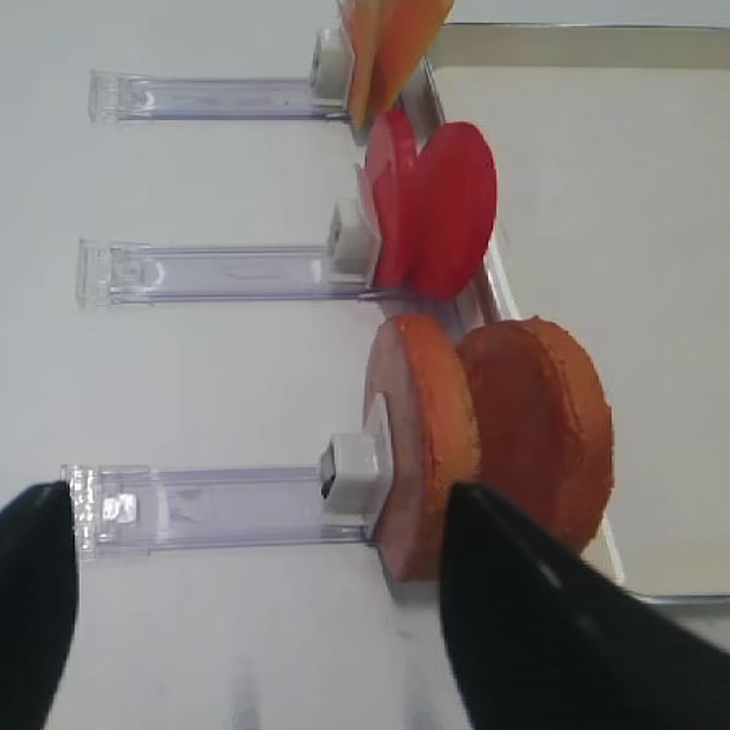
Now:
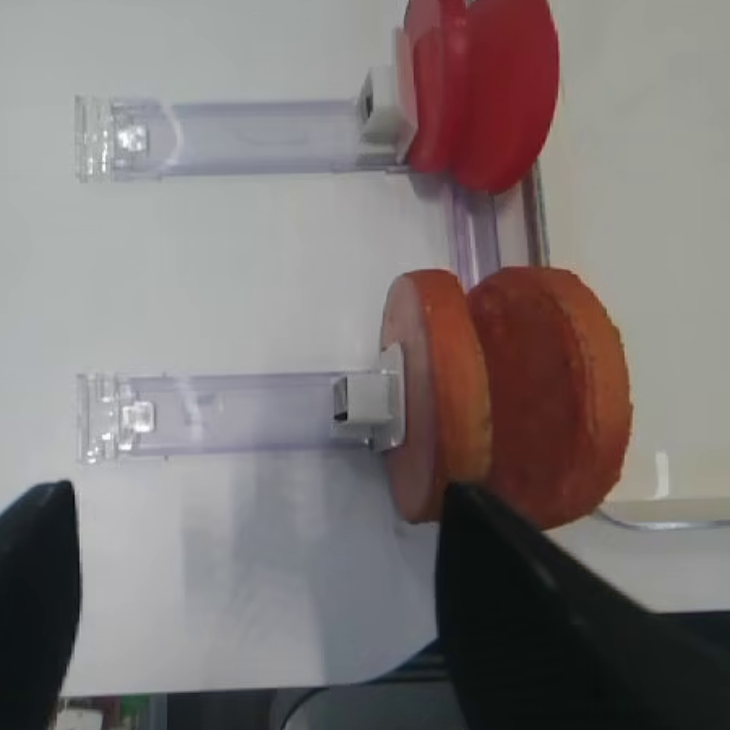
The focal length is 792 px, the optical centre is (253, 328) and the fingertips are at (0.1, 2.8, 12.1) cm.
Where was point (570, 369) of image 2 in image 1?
[543, 378]
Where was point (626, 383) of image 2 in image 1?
[599, 386]
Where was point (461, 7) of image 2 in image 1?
[410, 139]
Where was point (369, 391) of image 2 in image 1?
[356, 451]
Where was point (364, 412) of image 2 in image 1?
[352, 470]
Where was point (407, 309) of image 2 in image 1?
[388, 355]
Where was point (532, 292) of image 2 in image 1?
[500, 332]
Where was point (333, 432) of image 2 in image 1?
[321, 515]
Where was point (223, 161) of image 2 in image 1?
[211, 290]
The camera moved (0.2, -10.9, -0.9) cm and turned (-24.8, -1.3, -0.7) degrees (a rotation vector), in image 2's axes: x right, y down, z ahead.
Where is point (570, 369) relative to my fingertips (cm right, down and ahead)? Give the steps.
Match in image 1: (543, 378)
Lens distortion: small
Corrected for the turn = (543, 378) rotated by (24.8, 1.3, 0.7) degrees = (586, 24)
Disparity in y = 24 − 369 = -345 px
Pixels from centre = 24 − 328 = -304 px
Depth = (focal length × move down − pixels from centre × move ahead) / disparity = (792 × (-10.9) − (-304) × (-0.9)) / (-345) = (-8632.8 − 273.6) / (-345) = -8906.4 / (-345) = 25.8 cm
Right of the camera = (x − centre x) × depth / focal length = (570 − 253) × 25.8 / 792 = 10.3 cm
Down from the camera = (y − centre y) × depth / focal length = (369 − 328) × 25.8 / 792 = 1.3 cm
Offset = (right, down, depth) − fingertips = (10.3, 1.3, 25.8) − (0.1, 2.8, 12.1) = (10.2, -1.5, 13.7) cm
Between the fingers? no
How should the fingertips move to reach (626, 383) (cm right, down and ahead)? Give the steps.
Match in image 1: (599, 386)
Lens distortion: small
Corrected for the turn = (599, 386) rotated by (24.8, 1.3, 0.7) degrees = (646, 34)
Disparity in y = 34 − 383 = -349 px
Pixels from centre = 34 − 328 = -294 px
Depth = (focal length × move down − pixels from centre × move ahead) / disparity = (792 × (-10.9) − (-294) × (-0.9)) / (-349) = (-8632.8 − 264.6) / (-349) = -8897.4 / (-349) = 25.5 cm
Right of the camera = (x − centre x) × depth / focal length = (626 − 253) × 25.5 / 792 = 12.0 cm
Down from the camera = (y − centre y) × depth / focal length = (383 − 328) × 25.5 / 792 = 1.8 cm
Offset = (right, down, depth) − fingertips = (12.0, 1.8, 25.5) − (0.1, 2.8, 12.1) = (11.9, -1.0, 13.4) cm
Between the fingers? no
